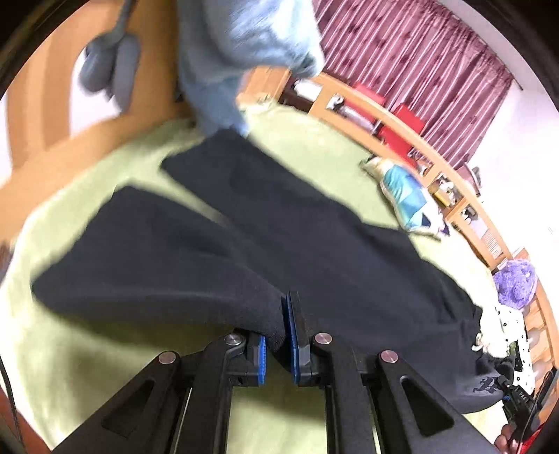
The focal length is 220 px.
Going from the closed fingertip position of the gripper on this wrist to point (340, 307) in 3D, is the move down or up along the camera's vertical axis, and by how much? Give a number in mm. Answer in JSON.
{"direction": "down", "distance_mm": 49}

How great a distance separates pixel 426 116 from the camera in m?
1.549

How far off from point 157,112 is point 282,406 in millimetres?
528

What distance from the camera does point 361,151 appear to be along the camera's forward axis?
845 mm

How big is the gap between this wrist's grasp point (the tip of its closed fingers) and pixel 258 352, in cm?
5.8

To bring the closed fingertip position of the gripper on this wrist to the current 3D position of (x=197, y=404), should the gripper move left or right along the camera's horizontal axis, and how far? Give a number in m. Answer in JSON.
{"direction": "left", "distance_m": 0.021}

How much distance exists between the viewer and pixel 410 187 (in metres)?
0.576

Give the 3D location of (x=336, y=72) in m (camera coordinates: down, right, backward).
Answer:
(-1.706, 0.608, -1.593)

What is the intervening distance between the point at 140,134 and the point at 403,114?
2188 millimetres

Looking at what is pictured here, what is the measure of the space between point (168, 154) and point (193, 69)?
16.7 cm

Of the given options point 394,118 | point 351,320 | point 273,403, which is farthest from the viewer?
point 394,118

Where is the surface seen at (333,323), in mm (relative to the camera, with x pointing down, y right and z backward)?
(97, 68, -241)

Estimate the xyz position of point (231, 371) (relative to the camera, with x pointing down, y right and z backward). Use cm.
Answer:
(4.4, -1.6, -6.4)

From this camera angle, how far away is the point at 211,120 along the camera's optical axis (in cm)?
39.6

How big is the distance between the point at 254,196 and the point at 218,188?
0.060 metres

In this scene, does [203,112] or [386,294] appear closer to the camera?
[386,294]

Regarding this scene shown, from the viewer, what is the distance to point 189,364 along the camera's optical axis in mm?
66

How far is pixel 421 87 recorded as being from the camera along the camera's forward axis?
1.372m

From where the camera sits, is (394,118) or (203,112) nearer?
(203,112)

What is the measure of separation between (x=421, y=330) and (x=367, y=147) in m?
0.886

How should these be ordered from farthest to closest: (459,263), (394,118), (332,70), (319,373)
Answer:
(332,70)
(394,118)
(459,263)
(319,373)

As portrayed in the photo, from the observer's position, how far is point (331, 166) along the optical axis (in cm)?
60.7

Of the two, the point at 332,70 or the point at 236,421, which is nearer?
the point at 236,421

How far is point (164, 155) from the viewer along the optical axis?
32.4 centimetres

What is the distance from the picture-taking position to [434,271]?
42.2 centimetres

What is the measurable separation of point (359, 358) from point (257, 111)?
847mm

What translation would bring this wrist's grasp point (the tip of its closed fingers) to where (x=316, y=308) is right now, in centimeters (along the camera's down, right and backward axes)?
(4.4, 4.8, -11.7)
